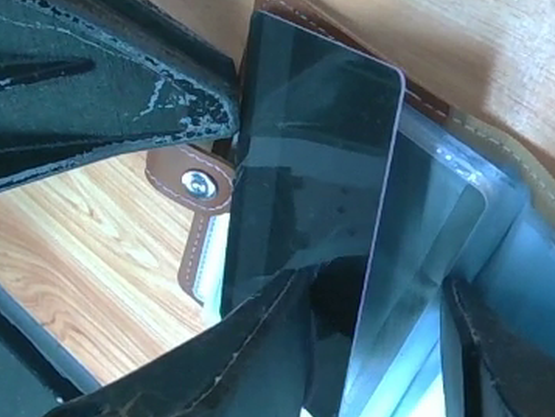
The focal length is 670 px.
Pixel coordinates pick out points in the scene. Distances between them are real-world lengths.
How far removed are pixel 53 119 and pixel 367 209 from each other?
0.07 meters

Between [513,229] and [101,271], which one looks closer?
[513,229]

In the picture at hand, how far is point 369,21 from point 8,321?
275 millimetres

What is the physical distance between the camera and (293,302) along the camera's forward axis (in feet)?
0.41

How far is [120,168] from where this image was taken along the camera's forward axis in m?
0.23

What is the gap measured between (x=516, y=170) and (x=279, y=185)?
0.06 meters

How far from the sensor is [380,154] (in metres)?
0.14

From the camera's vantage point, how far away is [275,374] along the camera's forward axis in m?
0.11

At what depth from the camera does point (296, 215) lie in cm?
15.5

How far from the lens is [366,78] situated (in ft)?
0.44

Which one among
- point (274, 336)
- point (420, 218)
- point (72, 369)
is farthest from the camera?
point (72, 369)

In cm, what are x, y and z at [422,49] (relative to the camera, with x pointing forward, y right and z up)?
(13.7, 3.1, 3.4)

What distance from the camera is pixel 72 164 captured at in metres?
0.16

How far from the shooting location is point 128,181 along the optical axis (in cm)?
22.8

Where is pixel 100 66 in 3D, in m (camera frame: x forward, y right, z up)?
(0.147, -0.036, 0.030)

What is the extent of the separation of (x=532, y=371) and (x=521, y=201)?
0.159ft

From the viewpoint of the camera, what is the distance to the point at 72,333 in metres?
0.29

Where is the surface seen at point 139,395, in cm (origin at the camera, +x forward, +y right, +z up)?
(8.3, -1.6, -2.2)

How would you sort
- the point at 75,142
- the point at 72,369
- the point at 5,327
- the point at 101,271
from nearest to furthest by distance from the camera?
the point at 75,142, the point at 101,271, the point at 72,369, the point at 5,327

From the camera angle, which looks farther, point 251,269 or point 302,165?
point 251,269

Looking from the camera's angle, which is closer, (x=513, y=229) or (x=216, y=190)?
(x=513, y=229)
